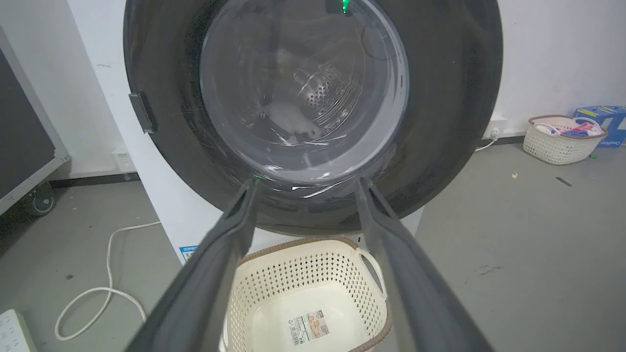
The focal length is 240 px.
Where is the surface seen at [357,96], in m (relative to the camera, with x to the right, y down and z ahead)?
(0.082, -0.168, 0.447)

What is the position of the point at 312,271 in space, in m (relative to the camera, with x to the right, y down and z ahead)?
(-0.005, 0.221, 0.604)

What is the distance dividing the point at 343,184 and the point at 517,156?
1208 mm

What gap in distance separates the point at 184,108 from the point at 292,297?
49.3 centimetres

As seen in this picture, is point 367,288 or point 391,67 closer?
point 391,67

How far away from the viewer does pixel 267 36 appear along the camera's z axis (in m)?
0.38

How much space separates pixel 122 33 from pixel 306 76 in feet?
0.91

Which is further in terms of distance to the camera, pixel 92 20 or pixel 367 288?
pixel 367 288

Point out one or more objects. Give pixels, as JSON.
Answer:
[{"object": "door", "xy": [440, 98]}]

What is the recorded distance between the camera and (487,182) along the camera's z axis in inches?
39.63

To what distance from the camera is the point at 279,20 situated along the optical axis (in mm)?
368

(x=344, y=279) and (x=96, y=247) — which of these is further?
(x=96, y=247)

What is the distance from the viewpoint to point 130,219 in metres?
0.84

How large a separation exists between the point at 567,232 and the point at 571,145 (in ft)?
1.82

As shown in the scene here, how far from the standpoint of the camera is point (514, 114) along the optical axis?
3.799 feet

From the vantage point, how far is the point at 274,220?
45.7 centimetres

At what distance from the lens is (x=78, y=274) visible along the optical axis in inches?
25.90

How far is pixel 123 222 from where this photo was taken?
2.725 ft
